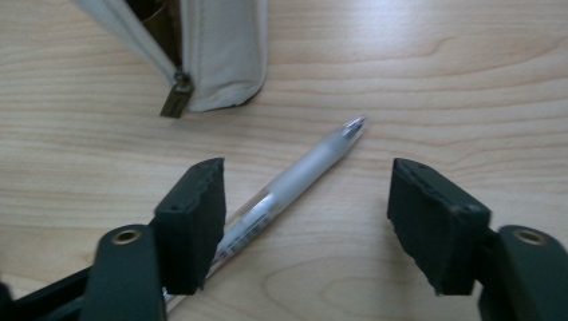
Need depth of the table seen at column 470, row 80 from the camera. Approx. 13.5 cm.
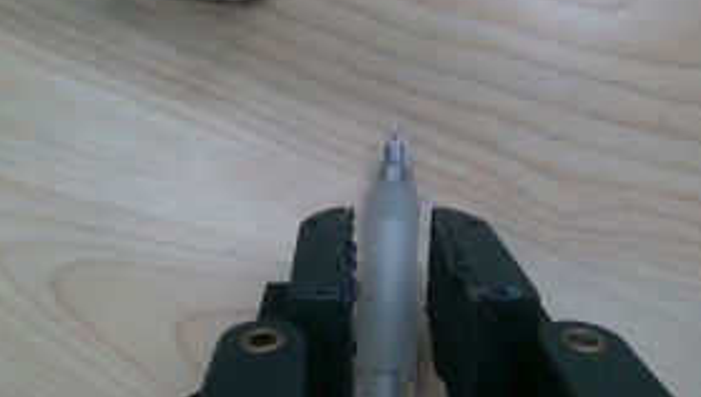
Need depth of the wooden table seen at column 697, row 109 from the camera. Approx. 13.5 cm.
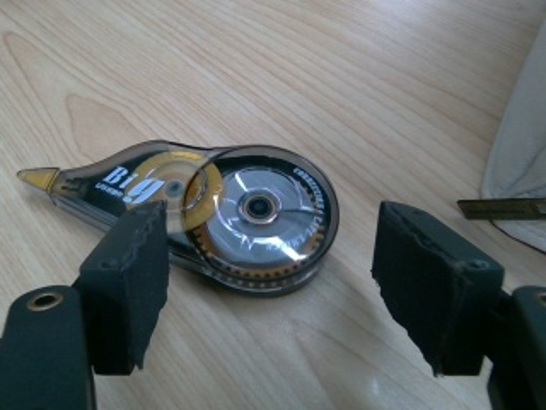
Need depth of point column 444, row 241 from the camera. Approx. 7.6 cm.
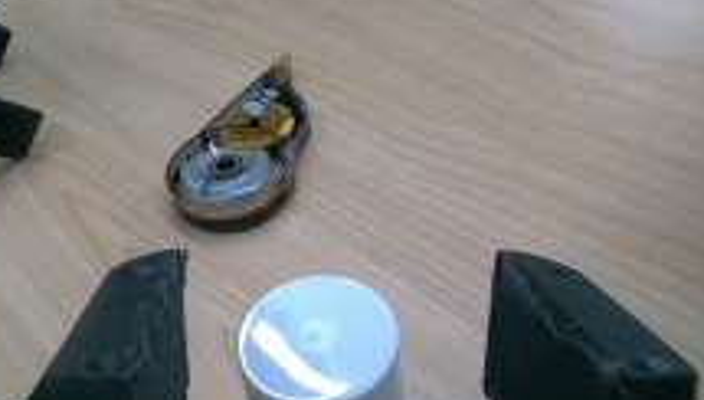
Need depth of point column 152, row 277 from the camera. Approx. 9.2 cm.
